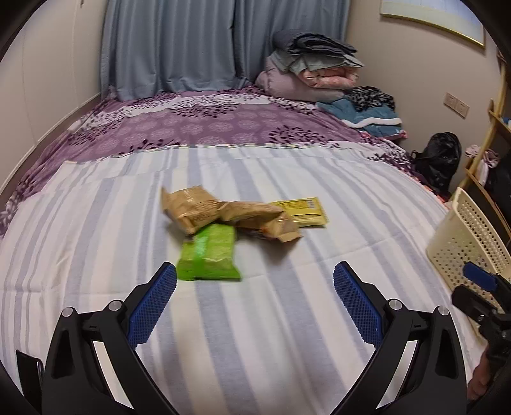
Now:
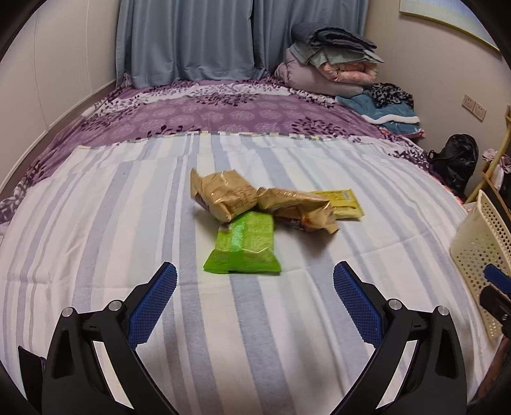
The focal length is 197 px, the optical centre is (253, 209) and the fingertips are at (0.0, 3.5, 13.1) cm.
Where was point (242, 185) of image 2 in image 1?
[205, 200]
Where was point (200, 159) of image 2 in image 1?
[175, 173]
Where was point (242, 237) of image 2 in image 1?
[205, 247]
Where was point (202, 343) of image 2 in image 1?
[171, 342]
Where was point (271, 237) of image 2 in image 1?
[231, 246]
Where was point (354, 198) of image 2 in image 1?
[319, 206]
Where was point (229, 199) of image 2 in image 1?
[192, 213]
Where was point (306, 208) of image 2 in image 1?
[264, 219]
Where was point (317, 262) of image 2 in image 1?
[277, 269]
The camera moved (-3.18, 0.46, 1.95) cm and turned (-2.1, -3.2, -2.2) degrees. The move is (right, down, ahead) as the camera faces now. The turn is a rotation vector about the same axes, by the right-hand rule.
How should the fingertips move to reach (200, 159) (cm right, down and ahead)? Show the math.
Match in image 1: (175, 173)
Lens distortion: too large to triangulate
Estimated depth ≈ 34.7 cm
Right of the camera ≈ -9.7 cm
Down from the camera ≈ -9.3 cm
Offset = (right, down, depth) - fingertips = (-9.7, -9.3, 34.7) - (0.0, 3.5, 13.1) = (-9.7, -12.8, 21.6) cm
Would the fingertips close on that exact spot? no
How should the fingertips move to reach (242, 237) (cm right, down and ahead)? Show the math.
Match in image 1: (205, 247)
Lens distortion: too large to triangulate
Estimated depth ≈ 19.1 cm
Right of the camera = (x - centre x) × depth / focal length = (242 - 253) × 19.1 / 197 = -1.1 cm
Down from the camera = (y - centre y) × depth / focal length = (237 - 209) × 19.1 / 197 = 2.7 cm
Offset = (right, down, depth) - fingertips = (-1.1, 2.7, 19.1) - (0.0, 3.5, 13.1) = (-1.1, -0.8, 6.0) cm
Would the fingertips close on that exact spot? no
